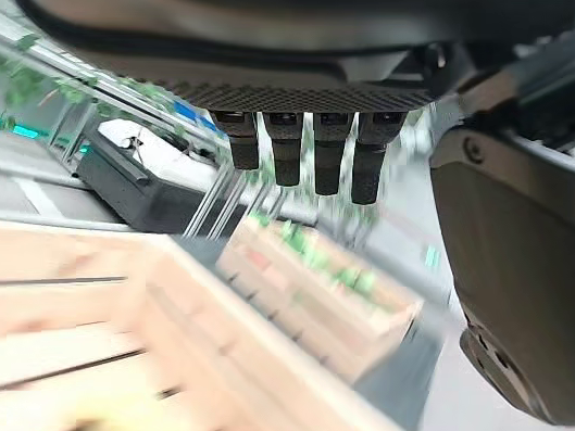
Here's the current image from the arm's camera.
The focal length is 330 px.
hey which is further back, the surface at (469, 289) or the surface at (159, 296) the surface at (159, 296)
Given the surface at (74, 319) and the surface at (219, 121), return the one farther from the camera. the surface at (74, 319)
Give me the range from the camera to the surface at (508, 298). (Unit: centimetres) about 7.1 cm
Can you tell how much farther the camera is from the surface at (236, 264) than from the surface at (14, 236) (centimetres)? about 44.2 cm
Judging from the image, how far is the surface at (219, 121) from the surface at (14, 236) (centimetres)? about 31.1 cm
